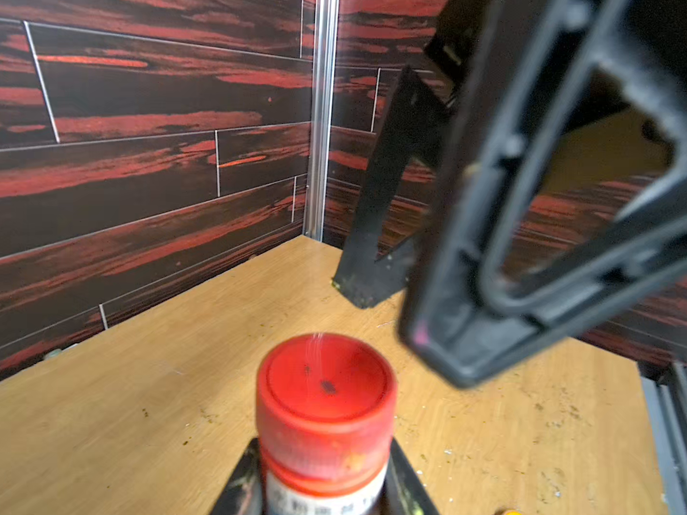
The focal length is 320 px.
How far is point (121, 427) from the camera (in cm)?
36.5
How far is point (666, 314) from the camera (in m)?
0.50
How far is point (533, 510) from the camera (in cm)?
32.6
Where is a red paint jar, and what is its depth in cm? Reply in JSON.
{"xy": [325, 380], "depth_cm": 7.0}
